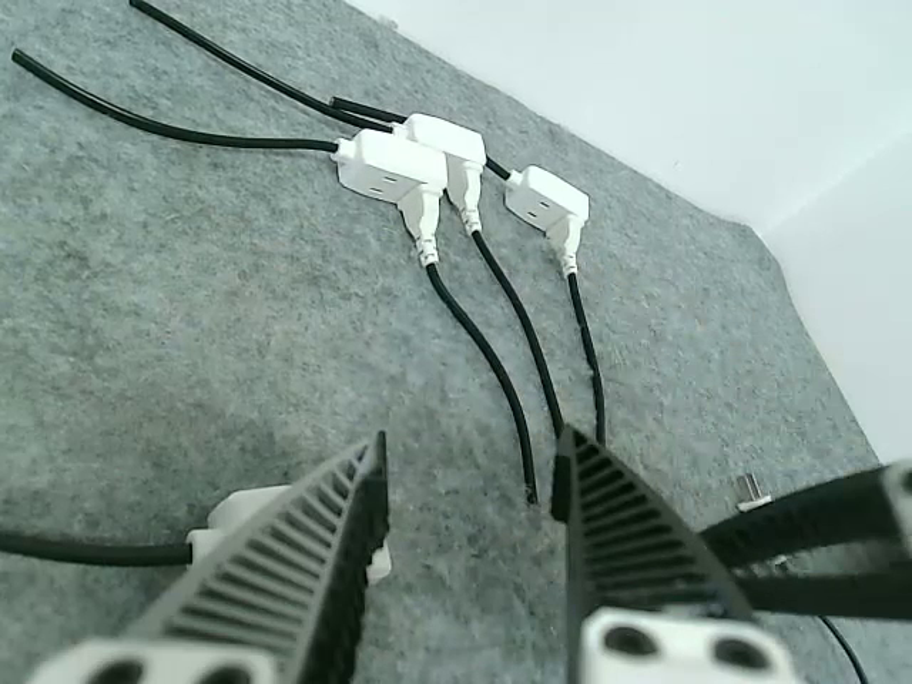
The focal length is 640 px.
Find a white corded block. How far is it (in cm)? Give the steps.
Position in the image: (543, 198)
Opposite edges: (537, 227), (580, 192)
Apparent span = √((580 − 537)² + (227 − 192)²) = 55 px
Actual span ≈ 3.6 cm
Depth = focal length × actual span / apparent span = 640 × 3.6 / 55 = 41.9 cm
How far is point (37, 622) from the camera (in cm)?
15.4
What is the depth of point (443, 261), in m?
0.338
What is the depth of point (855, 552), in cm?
12.2
